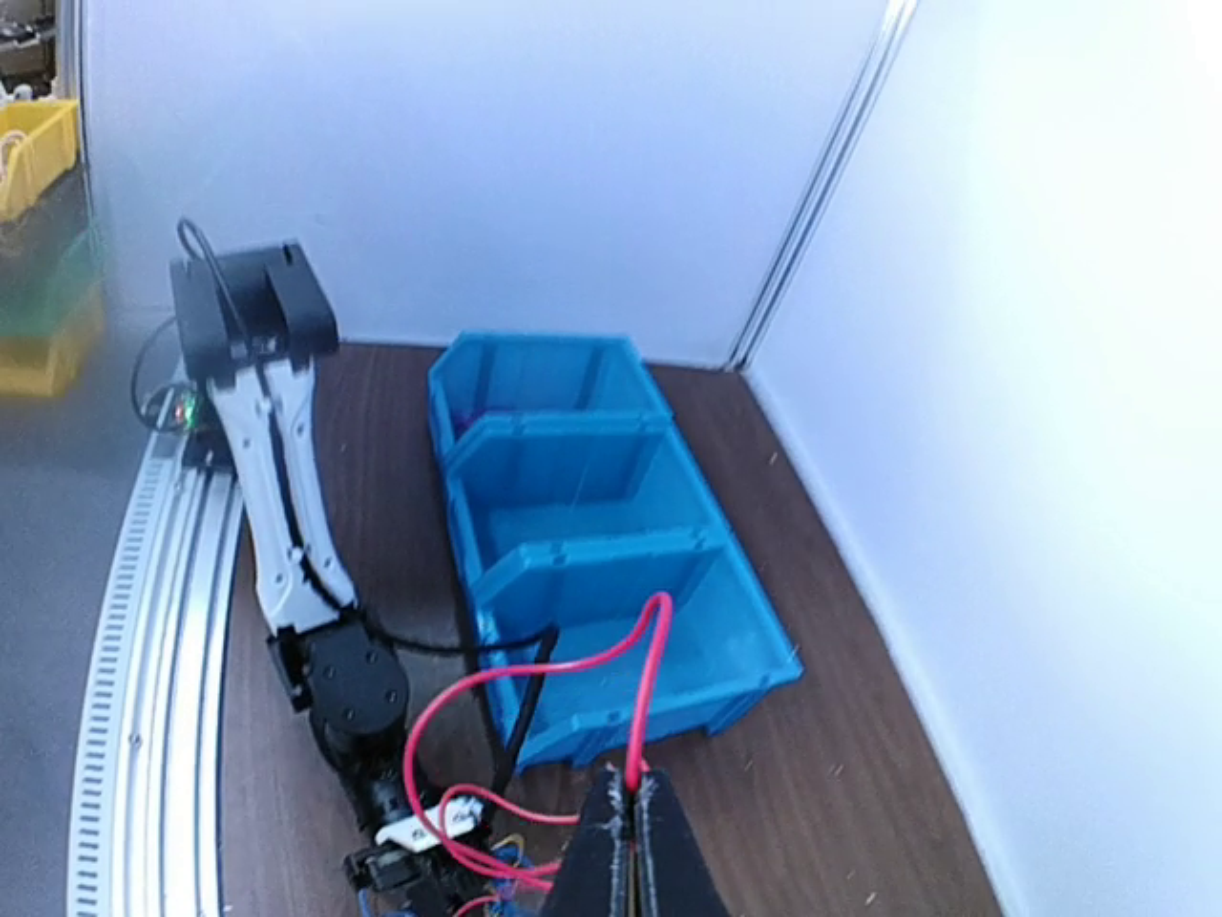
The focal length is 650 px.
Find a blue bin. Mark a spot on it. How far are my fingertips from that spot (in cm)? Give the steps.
Where the fingertips would meet: at (630, 801), depth ≈ 9.2 cm
Blue bin: at (493, 377), depth ≈ 75.0 cm
Forward = object depth − fingertip depth = 75.0 − 9.2 = 65.8 cm
Right of the fingertips ≈ -15.1 cm
Down from the fingertips ≈ -14.5 cm
Total distance = √(forward² + right² + down²) = √(65.8² + (-15.1)² + (-14.5)²) = 69.0 cm
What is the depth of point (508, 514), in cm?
68.4
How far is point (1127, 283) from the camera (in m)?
0.461
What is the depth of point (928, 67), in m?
0.671
